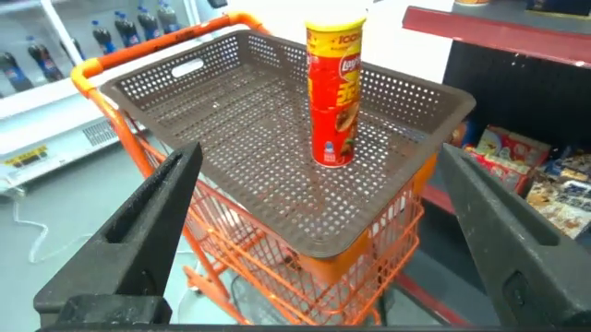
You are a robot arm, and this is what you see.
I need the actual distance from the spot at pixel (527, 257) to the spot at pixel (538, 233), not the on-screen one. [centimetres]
1.0 cm.
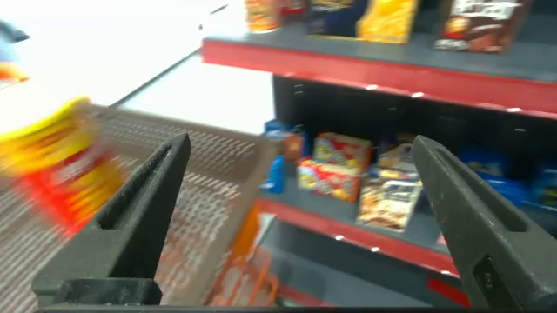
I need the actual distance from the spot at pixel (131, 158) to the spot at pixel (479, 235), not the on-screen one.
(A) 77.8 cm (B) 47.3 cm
B
